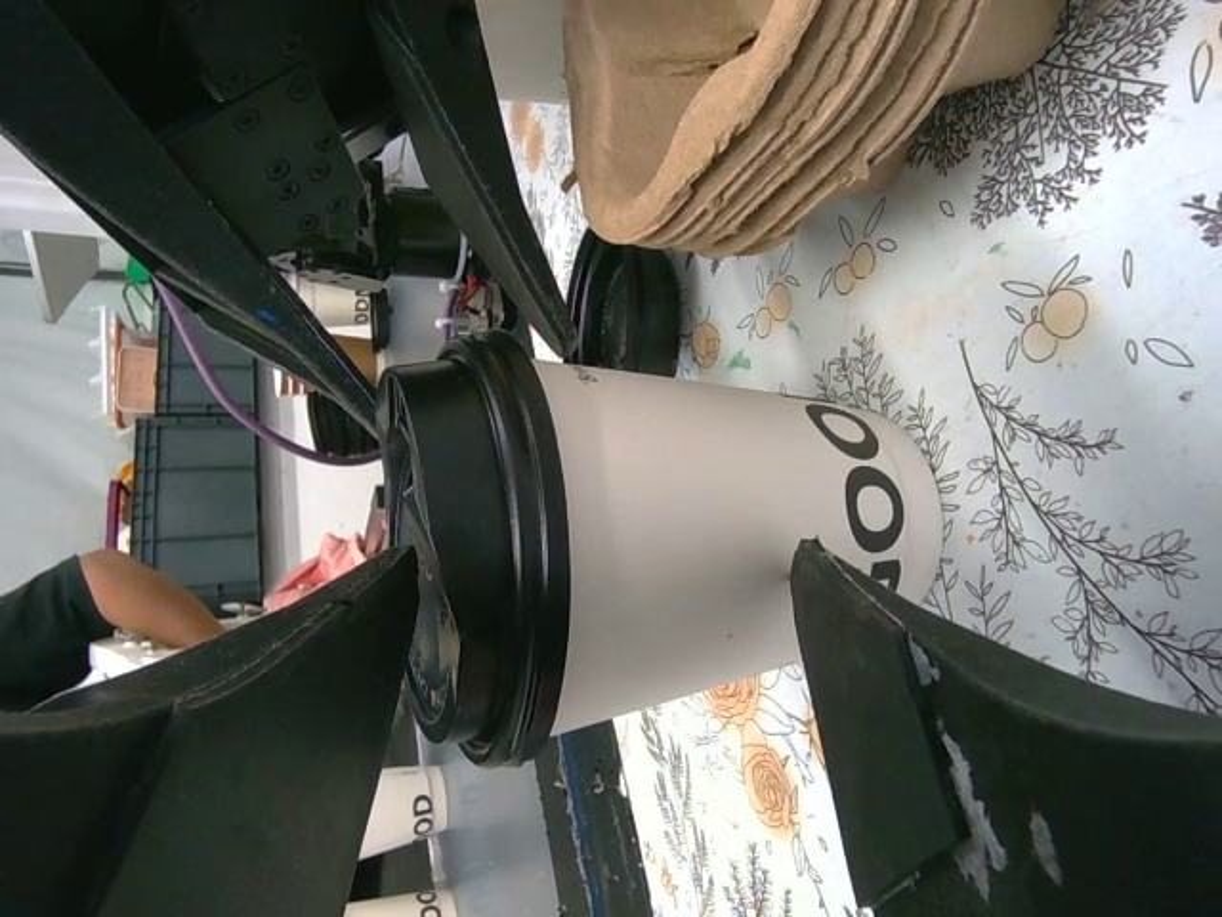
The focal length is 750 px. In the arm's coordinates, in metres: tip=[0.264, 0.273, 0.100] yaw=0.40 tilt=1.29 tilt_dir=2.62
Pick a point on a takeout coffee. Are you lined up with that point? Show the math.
Takeout coffee: pixel (707, 554)
Going straight down, the gripper lands at: (921, 543)
Gap right in the image ≈ 0.015 m, ignoring height (the point only appears left of the landing spot because of the viewpoint)
Gap up in the image ≈ 0.002 m
Image right, in the arm's axes = (cos(yaw), sin(yaw)) = (cos(0.40), sin(0.40)) = (0.921, 0.389)
Image up, in the arm's axes = (-sin(yaw), cos(yaw)) = (-0.389, 0.921)
Move = gap right * image right + gap up * image up = 0.015 * (0.921, 0.389) + 0.002 * (-0.389, 0.921) = (0.013, 0.008) m
Target = tip + move = (0.264, 0.273) + (0.013, 0.008) = (0.277, 0.281) m
Distance to move = sqrt(0.013^2 + 0.008^2) = 0.015 m
Lined up (within 0.02 m)? 0.015 < 0.02, so yes
